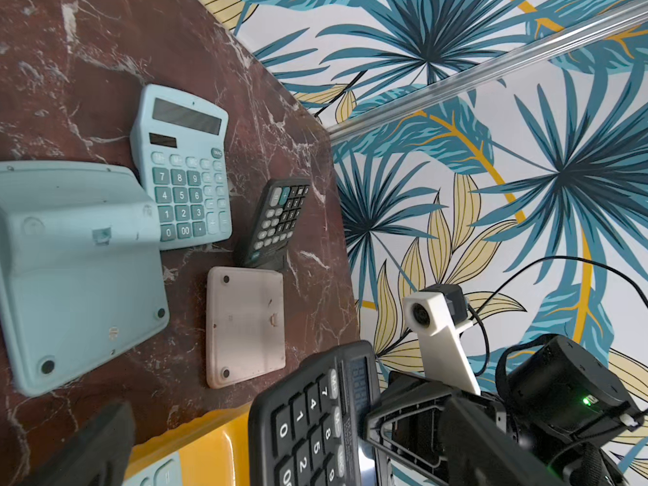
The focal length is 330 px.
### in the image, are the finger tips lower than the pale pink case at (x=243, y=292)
Yes.

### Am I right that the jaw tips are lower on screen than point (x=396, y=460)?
No.

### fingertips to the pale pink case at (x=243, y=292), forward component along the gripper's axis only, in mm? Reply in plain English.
To be level with the pale pink case at (x=243, y=292), the gripper must still advance 247 mm.

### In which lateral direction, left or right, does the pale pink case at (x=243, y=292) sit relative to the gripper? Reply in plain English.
With the gripper as reference, the pale pink case at (x=243, y=292) sits to the left.

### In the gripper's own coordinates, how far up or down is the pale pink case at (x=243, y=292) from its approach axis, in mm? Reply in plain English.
The TCP, moving up or down in the gripper's frame to center on the pale pink case at (x=243, y=292), needs to go 146 mm down.

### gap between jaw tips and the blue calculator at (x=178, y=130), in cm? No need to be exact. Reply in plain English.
Measured at the fingertips, my distance to the blue calculator at (x=178, y=130) is 31 cm.

